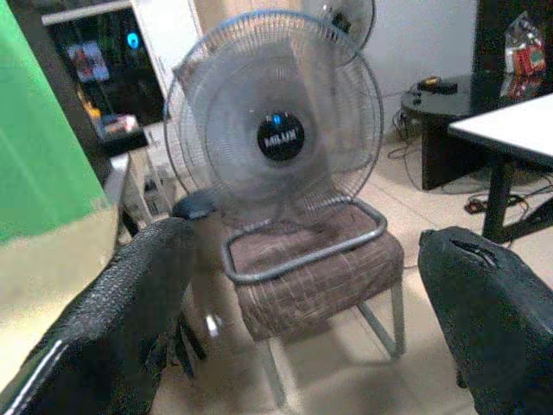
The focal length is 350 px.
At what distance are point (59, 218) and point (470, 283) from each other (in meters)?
0.608

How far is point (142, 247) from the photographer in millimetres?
77

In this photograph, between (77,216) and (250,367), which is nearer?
(77,216)

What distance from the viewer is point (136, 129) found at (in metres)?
0.848

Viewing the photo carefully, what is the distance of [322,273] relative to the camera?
0.748m

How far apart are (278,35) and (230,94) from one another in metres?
0.136

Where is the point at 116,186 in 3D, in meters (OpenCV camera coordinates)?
(-0.297, -0.042, 0.643)

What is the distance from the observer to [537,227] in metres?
0.665

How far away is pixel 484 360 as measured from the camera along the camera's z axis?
0.073 metres

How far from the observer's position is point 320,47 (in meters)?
0.649

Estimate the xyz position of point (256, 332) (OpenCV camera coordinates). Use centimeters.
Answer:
(-4.9, 26.5, 76.2)

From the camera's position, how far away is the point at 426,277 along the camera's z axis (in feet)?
0.320

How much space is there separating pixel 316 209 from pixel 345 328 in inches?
16.72

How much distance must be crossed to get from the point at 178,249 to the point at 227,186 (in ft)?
2.135

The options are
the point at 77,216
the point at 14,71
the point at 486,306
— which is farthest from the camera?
the point at 77,216

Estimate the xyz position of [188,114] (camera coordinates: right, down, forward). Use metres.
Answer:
(-0.165, -0.175, 0.648)

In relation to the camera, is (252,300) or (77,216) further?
(252,300)

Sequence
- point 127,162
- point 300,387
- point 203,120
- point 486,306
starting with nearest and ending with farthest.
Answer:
point 486,306
point 203,120
point 127,162
point 300,387

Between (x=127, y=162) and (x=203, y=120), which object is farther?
(x=127, y=162)

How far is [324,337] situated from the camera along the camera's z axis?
40.96 inches

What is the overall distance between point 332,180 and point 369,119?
149 millimetres

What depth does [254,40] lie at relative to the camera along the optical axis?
62.7 cm

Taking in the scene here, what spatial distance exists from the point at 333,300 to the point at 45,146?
0.596 metres
